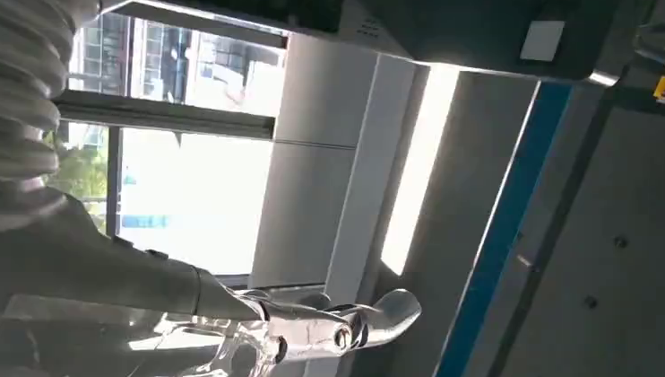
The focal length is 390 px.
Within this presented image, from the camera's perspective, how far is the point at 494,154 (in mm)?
2892

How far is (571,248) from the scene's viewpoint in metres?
2.481

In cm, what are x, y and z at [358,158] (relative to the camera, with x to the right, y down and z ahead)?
(21.8, -25.2, 327.9)

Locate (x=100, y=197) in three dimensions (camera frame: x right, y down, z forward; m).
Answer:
(-1.700, 0.062, 2.782)

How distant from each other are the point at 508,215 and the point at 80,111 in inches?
105.98

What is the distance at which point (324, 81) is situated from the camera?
3.109 m

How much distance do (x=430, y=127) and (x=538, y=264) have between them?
3.018ft

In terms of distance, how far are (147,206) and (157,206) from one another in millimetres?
71

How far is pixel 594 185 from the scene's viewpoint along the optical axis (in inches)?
92.93

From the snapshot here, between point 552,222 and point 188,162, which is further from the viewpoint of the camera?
point 188,162

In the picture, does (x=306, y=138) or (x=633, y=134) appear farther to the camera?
(x=306, y=138)

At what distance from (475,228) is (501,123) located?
80.9 cm

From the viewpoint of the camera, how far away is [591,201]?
2381mm

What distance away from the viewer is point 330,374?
12.419 feet

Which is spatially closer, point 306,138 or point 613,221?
point 613,221

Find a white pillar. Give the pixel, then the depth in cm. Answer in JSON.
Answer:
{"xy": [361, 186], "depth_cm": 336.3}

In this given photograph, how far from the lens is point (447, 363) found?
6.117ft

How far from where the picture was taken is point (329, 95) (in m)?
3.164
